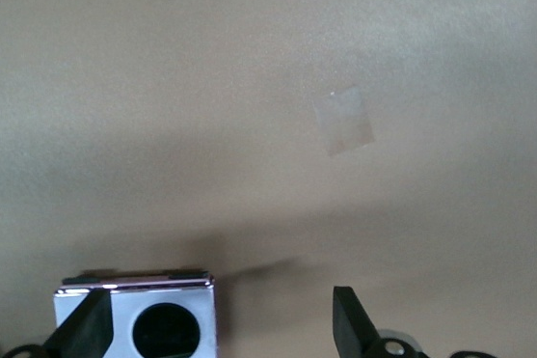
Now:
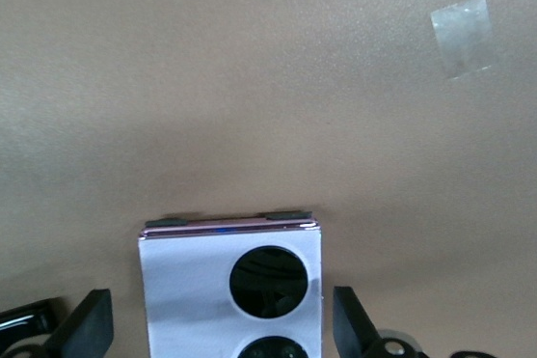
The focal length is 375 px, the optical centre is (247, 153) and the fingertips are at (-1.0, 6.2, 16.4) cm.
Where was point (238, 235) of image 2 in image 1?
[140, 293]
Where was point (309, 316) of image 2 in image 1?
out of view
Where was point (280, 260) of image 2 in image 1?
[174, 316]
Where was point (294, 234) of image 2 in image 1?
[188, 293]
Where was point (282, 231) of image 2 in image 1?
[178, 289]
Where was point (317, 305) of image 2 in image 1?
[211, 354]
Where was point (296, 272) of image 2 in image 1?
[189, 327]
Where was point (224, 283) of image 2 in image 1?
[128, 335]
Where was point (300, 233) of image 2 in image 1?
[193, 291]
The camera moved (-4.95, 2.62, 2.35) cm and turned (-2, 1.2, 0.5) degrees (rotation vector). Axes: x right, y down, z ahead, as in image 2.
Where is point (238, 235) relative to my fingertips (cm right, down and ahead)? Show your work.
Same point in image 1: (140, 293)
Lens distortion: small
Without the rotation = (140, 293) rotated by (2, -1.2, -0.5) degrees = (134, 280)
Disparity in x = 134 - 238 = -104 px
Pixels from centre = 134 - 247 = -113 px
Depth = (focal length * move right - pixels from centre * move ahead) / disparity = (375 * (-4.95) - (-113) * 2.35) / (-104) = (-1856.25 - (-265.55)) / (-104) = -1590.7 / (-104) = 15.3 cm
Right of the camera = (x - centre x) * depth / focal length = (238 - 247) * 15.3 / 375 = -0.4 cm
Down from the camera = (y - centre y) * depth / focal length = (235 - 153) * 15.3 / 375 = 3.3 cm
From the fingertips = (right, down, depth) - fingertips = (-0.4, 3.3, 15.3) - (-1.0, 6.2, 16.4) = (0.6, -2.9, -1.1) cm
Between the fingers? no
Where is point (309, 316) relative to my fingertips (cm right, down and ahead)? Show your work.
Same point in image 1: out of view, so can't triangulate
Depth: about 15.6 cm
Right of the camera = (x - centre x) * depth / focal length = (309 - 247) * 15.6 / 375 = 2.6 cm
Down from the camera = (y - centre y) * depth / focal length = (316 - 153) * 15.6 / 375 = 6.8 cm
From the fingertips = (right, down, depth) - fingertips = (2.6, 6.8, 15.6) - (-1.0, 6.2, 16.4) = (3.6, 0.6, -0.8) cm
Between the fingers? maybe
